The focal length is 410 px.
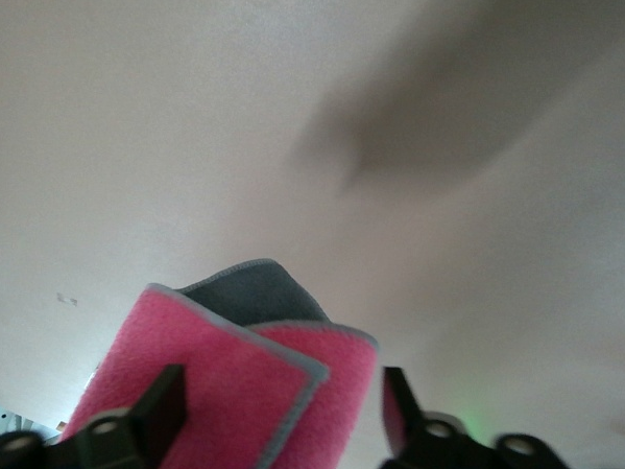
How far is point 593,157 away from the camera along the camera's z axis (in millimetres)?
282

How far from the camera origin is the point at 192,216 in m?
0.406

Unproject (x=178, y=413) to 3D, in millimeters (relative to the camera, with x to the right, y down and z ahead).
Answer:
(-49, 65, 146)

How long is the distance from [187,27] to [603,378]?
0.531m

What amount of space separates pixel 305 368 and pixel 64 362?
750 millimetres

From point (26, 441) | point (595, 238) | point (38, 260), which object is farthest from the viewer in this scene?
point (38, 260)

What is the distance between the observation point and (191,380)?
155mm

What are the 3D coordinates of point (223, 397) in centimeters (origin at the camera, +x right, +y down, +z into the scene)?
(-3.3, 6.0, 14.9)

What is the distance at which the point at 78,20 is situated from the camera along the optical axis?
0.295 m

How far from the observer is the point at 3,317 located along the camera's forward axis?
65.2cm

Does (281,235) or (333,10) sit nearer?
(333,10)

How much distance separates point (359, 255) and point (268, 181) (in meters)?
0.113

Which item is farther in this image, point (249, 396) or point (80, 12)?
point (80, 12)

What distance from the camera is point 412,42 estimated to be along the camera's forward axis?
258 millimetres

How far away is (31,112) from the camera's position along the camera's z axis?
0.361 meters

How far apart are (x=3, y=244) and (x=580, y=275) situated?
0.652m

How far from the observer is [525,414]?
1.699ft

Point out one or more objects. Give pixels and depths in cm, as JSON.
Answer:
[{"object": "cloth", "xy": [238, 383], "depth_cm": 14.9}]
